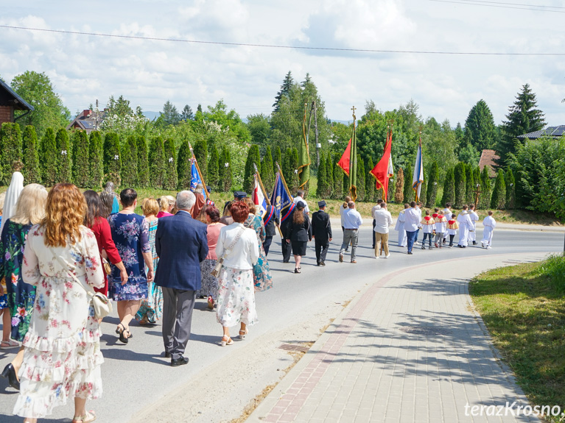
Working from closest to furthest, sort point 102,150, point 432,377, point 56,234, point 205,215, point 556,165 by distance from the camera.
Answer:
point 56,234 → point 432,377 → point 205,215 → point 556,165 → point 102,150

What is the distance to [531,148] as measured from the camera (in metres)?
42.4

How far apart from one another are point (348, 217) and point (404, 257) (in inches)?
164

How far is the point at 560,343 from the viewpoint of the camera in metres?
7.73

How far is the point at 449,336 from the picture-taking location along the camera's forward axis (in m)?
8.39

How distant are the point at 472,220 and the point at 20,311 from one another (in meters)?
22.8

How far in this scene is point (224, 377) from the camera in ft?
20.5

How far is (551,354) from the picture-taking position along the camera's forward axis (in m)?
7.28

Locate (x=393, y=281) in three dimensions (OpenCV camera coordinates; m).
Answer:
(2.64, 1.66, 13.97)

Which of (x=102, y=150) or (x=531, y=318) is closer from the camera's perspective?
(x=531, y=318)

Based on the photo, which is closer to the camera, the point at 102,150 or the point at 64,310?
the point at 64,310

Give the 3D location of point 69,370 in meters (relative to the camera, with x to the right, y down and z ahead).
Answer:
(-1.64, 1.22, 4.47)

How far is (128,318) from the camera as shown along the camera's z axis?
24.3 ft

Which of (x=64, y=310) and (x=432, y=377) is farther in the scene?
(x=432, y=377)

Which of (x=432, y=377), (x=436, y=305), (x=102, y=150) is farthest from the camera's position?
(x=102, y=150)

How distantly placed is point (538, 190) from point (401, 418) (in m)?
41.8

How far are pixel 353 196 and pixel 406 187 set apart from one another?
713 inches

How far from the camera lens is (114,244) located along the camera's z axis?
21.3ft

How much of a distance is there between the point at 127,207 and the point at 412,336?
4265 mm

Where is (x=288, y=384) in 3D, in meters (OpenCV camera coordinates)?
(0.06, 1.72, 5.82)

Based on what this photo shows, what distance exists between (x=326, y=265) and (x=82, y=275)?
12.6 meters

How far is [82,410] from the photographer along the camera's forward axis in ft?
15.5

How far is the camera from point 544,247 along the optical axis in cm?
2756
